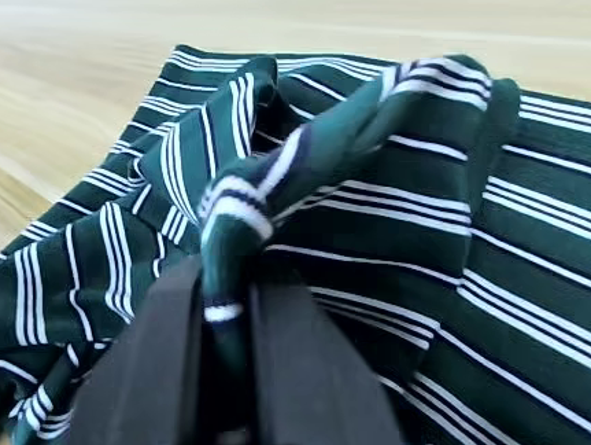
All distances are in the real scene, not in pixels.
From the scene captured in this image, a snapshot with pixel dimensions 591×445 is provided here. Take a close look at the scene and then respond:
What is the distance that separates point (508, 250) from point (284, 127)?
8.5 cm

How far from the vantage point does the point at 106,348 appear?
0.449 feet

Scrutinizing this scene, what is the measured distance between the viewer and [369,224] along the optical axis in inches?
4.15

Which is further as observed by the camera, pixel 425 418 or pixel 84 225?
pixel 84 225

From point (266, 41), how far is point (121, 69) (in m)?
0.104

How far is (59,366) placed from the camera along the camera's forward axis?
13.6 centimetres

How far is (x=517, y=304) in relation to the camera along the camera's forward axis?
11.7 cm

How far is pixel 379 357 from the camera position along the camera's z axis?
110 mm

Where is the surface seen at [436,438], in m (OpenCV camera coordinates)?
(0.033, 0.052, 0.106)

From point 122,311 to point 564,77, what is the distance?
0.168 m

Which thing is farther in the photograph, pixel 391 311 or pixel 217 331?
pixel 391 311

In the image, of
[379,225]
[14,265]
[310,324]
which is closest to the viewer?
[310,324]

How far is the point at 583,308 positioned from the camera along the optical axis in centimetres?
11.3

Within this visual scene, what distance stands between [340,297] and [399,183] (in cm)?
3.2

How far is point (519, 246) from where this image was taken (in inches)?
4.91

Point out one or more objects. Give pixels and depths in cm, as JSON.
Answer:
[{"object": "T-shirt", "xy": [575, 217], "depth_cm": 12.4}]

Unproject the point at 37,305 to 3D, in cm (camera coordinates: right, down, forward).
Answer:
(-9.5, 3.1, 14.5)

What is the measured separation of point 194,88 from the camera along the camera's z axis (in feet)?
0.687
